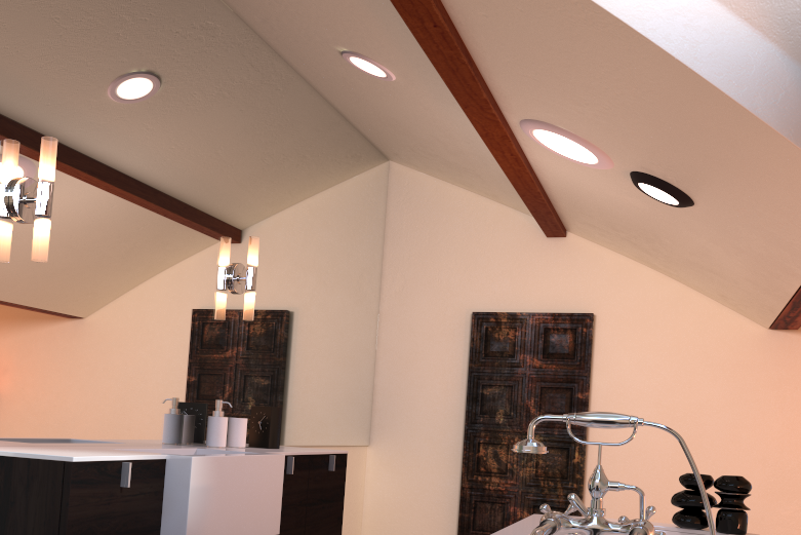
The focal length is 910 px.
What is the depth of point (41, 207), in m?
2.381
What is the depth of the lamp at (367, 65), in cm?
338.5
